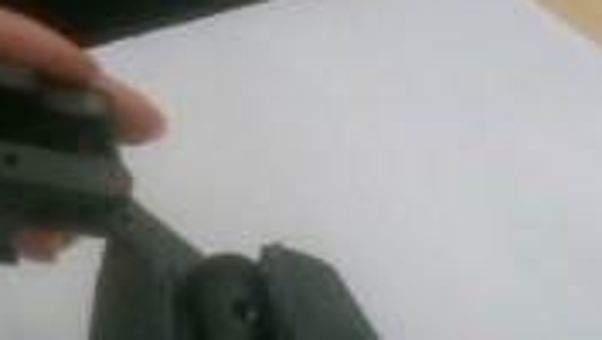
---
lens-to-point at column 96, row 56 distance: 0.484 metres
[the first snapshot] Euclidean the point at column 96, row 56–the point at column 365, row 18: 0.178 metres
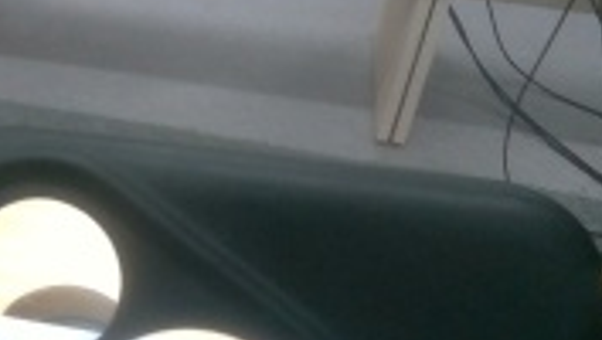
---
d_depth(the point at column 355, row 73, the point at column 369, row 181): 1.810 metres
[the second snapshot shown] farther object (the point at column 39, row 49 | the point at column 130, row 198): The point at column 39, row 49
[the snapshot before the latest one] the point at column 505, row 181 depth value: 0.402 metres
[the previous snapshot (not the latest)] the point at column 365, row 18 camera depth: 0.519 metres
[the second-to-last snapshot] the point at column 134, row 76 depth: 0.468 metres
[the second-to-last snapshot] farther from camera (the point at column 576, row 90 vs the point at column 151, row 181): The point at column 576, row 90
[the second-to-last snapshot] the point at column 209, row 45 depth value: 0.494 metres
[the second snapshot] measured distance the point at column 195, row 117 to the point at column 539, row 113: 0.770 metres
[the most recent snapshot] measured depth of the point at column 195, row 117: 1.606 metres
